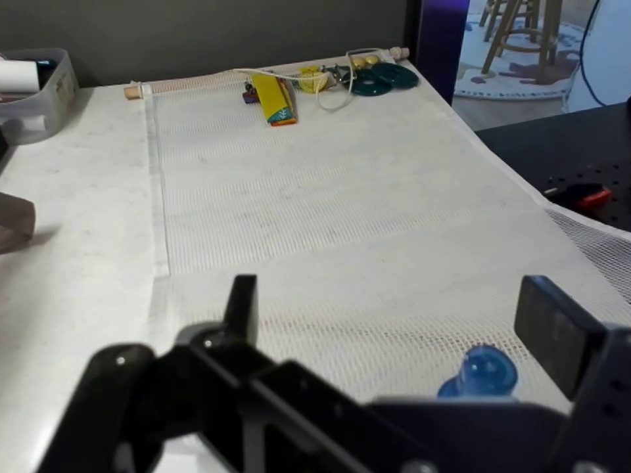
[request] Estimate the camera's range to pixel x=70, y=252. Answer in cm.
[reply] 34 cm
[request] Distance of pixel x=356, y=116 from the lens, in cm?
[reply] 50 cm
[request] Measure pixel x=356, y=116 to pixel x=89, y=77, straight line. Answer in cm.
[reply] 34 cm
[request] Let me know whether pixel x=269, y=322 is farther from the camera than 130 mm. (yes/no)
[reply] Yes
